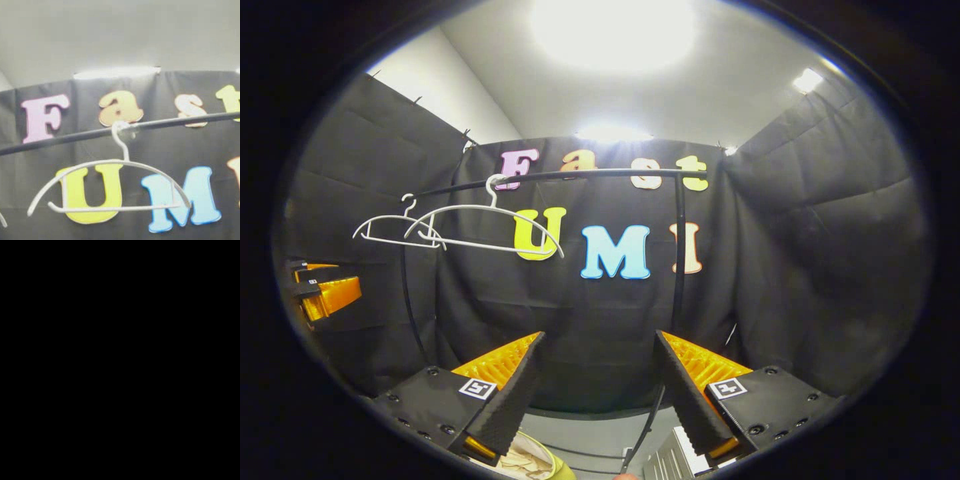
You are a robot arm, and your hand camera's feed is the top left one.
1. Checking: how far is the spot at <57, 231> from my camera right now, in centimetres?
I'd estimate 94.3cm.
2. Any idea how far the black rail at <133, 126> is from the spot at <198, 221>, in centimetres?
I get 71.1cm.
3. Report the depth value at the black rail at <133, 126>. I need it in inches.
Looks like 21.0in.
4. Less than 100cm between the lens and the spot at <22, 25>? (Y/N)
N
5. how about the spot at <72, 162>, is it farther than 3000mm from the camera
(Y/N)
N
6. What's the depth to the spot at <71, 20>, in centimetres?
Somewhere near 239.7cm.
